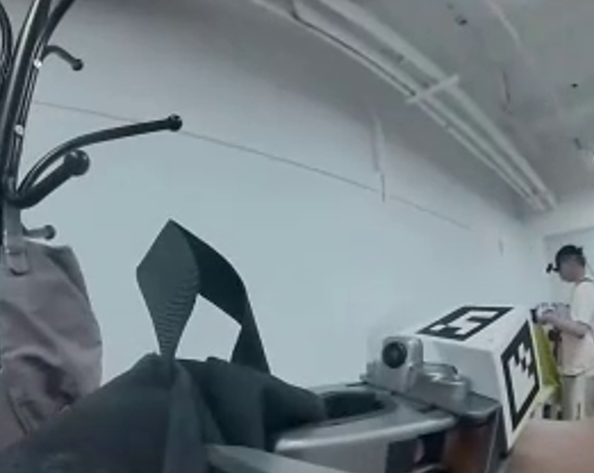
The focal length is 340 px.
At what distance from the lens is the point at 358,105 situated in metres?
2.537

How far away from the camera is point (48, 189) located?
0.227m

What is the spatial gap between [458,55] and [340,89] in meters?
1.181

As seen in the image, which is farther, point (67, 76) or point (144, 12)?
point (144, 12)

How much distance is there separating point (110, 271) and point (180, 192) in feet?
1.565

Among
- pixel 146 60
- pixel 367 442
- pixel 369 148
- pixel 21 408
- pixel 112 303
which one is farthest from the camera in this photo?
pixel 369 148

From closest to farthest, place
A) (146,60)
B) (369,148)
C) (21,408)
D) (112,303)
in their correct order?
(21,408) → (112,303) → (146,60) → (369,148)

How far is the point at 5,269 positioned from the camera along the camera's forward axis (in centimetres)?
21.9

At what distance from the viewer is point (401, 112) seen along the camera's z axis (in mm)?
2962

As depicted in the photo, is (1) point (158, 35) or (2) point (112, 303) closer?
(2) point (112, 303)

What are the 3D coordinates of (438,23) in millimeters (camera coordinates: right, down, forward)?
(1150, -1582, 2521)

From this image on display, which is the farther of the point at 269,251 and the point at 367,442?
the point at 269,251

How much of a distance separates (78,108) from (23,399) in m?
1.361

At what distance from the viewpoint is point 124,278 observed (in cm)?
118.4

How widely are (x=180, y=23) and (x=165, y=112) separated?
1.930 ft

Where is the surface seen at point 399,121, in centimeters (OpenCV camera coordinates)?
(85.8, -92.5, 289.6)

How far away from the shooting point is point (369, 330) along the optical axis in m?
2.172

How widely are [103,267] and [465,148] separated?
3.793 m

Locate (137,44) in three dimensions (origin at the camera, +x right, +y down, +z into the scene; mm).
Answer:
(-692, -950, 1421)

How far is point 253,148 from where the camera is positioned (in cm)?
177.3

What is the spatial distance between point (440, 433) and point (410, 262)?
256.0cm

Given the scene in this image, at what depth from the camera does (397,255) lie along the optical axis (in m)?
2.514

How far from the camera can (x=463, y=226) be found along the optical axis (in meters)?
3.406
